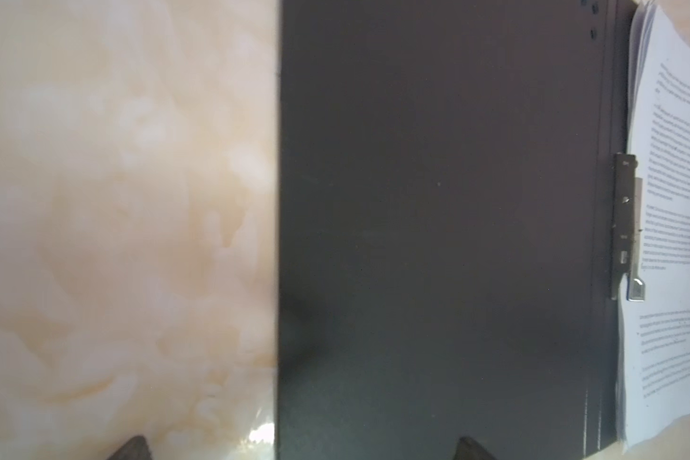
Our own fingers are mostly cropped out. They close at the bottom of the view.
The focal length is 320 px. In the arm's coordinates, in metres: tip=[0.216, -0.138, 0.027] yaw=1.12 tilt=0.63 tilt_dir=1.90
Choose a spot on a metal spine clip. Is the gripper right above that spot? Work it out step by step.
Metal spine clip: pixel (627, 184)
Spot straight below the gripper: (269, 424)
Error right in the image ≈ 0.275 m
Error up in the image ≈ 0.104 m
Image right, in the arm's axes = (cos(yaw), sin(yaw)) = (cos(1.12), sin(1.12)) = (0.436, 0.900)
Image up, in the arm's axes = (-sin(yaw), cos(yaw)) = (-0.900, 0.436)
Move = error right × image right + error up × image up = 0.275 × (0.436, 0.900) + 0.104 × (-0.900, 0.436) = (0.026, 0.293) m
Target = tip + move = (0.216, -0.138) + (0.026, 0.293) = (0.242, 0.155) m
Length of the move = √(0.026² + 0.293²) = 0.294 m
Lined up (within 0.02 m)? 0.294 ≥ 0.02, so no
